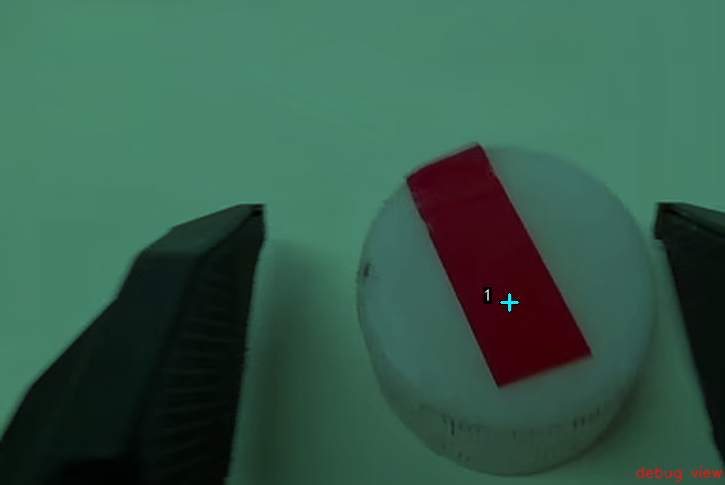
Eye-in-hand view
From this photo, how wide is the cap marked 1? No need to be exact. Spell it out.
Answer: thirty-five millimetres
